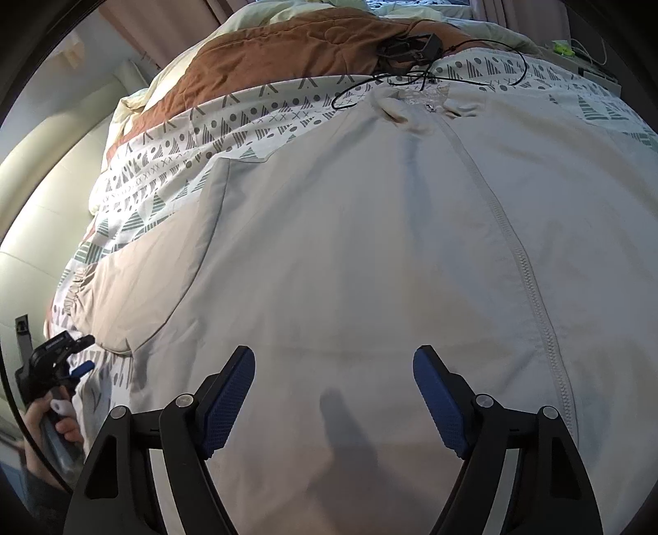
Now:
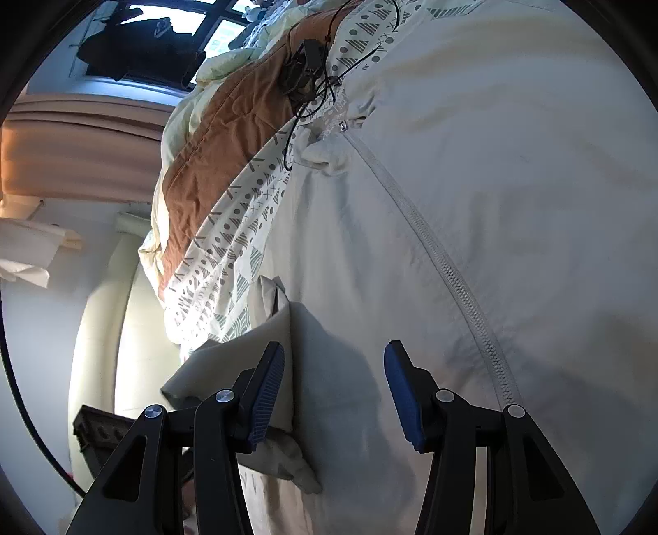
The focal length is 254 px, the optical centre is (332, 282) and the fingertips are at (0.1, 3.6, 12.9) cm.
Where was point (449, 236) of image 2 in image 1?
[523, 235]
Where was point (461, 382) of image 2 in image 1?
[521, 363]
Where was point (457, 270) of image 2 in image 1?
[529, 263]
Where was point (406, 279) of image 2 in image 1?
[474, 246]
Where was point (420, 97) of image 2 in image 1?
[521, 137]
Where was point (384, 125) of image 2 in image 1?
[477, 132]
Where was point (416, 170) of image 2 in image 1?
[504, 176]
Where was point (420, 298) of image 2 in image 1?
[489, 268]
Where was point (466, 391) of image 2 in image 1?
[524, 374]
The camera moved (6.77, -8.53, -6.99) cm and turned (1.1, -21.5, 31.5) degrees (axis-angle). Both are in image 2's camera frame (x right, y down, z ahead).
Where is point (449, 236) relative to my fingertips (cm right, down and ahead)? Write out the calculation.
Same point in image 1: (523, 235)
Lens distortion: too large to triangulate
Estimated depth ≈ 16.1 cm
Right of the camera ≈ 8.2 cm
Down from the camera ≈ -3.2 cm
From the fingertips = (right, down, depth) − fingertips = (8.2, -3.2, 16.1) − (0.1, 3.6, 12.9) = (8.1, -6.8, 3.2) cm
Between the fingers? no
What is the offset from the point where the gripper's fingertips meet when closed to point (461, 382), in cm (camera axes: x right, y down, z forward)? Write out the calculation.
Same point in image 1: (521, 363)
Lens distortion: too large to triangulate
Estimated depth ≈ 13.1 cm
Right of the camera ≈ 7.8 cm
Down from the camera ≈ 6.1 cm
From the fingertips = (right, down, depth) − fingertips = (7.8, 6.1, 13.1) − (0.1, 3.6, 12.9) = (7.7, 2.5, 0.2) cm
Between the fingers? no
